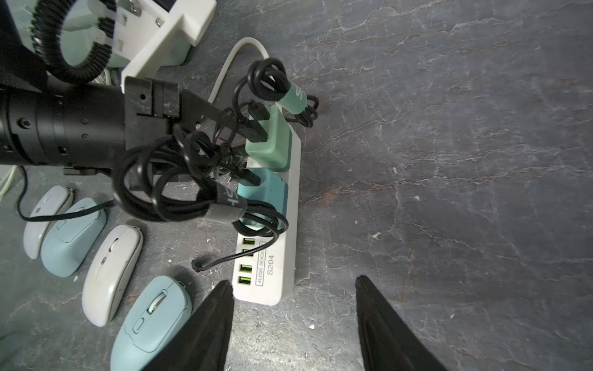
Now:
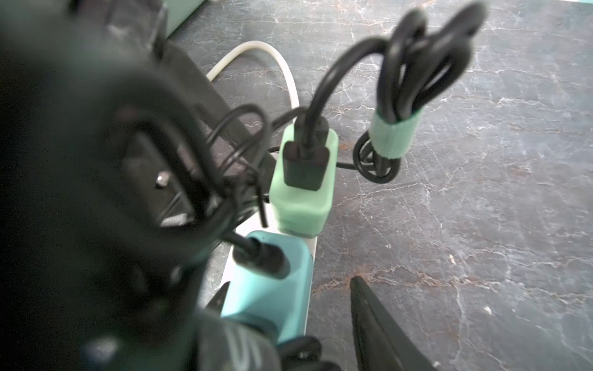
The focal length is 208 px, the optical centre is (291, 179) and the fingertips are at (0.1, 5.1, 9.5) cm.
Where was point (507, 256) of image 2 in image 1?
[437, 160]
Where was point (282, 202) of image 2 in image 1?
[251, 152]
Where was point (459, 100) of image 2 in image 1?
[415, 39]
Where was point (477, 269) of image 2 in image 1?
[413, 173]
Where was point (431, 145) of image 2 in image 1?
[386, 88]
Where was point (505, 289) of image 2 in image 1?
[432, 182]
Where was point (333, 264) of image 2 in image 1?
[314, 188]
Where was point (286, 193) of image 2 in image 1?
[252, 146]
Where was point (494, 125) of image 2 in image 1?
[444, 54]
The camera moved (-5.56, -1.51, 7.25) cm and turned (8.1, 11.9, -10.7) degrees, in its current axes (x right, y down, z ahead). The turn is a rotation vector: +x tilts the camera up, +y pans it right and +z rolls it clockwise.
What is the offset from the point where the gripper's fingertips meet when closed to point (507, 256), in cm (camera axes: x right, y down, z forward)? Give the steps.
Match in image 1: (437, 160)
Lens distortion: small
Corrected for the turn = (437, 160) rotated by (-8.1, -11.9, 10.7) degrees = (379, 211)
Shift in x = 379 − 507 = -128 px
Pixels from centre = 379 − 291 = 88 px
Depth = (focal length × move right − pixels from centre × move ahead) ÷ shift = (208 × (-5.56) − 88 × 7.25) ÷ (-128) = (-1156.48 − 638) ÷ (-128) = -1794.48 ÷ (-128) = 14.0 cm
Right of the camera ≈ 14.7 cm
Down from the camera ≈ 4.9 cm
From the fingertips = (right, down, depth) − fingertips = (14.7, 4.9, 14.0) − (0.1, 5.1, 9.5) = (14.6, -0.2, 4.5) cm
Between the fingers? no
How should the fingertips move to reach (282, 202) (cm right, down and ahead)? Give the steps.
Match in image 1: (251, 152)
Lens distortion: small
Corrected for the turn = (251, 152) rotated by (-8.1, -11.9, 10.7) degrees = (208, 169)
Shift in x = 208 − 282 = -74 px
Pixels from centre = 208 − 291 = -83 px
Depth = (focal length × move right − pixels from centre × move ahead) ÷ shift = (208 × (-5.56) − (-83) × 7.25) ÷ (-74) = (-1156.48 − (-601.75)) ÷ (-74) = -554.73 ÷ (-74) = 7.5 cm
Right of the camera = (x − centre x) × depth ÷ focal length = (282 − 291) × 7.5 ÷ 208 = -0.3 cm
Down from the camera = (y − centre y) × depth ÷ focal length = (202 − 179) × 7.5 ÷ 208 = 0.8 cm
From the fingertips = (right, down, depth) − fingertips = (-0.3, 0.8, 7.5) − (0.1, 5.1, 9.5) = (-0.4, -4.3, -2.0) cm
Between the fingers? no
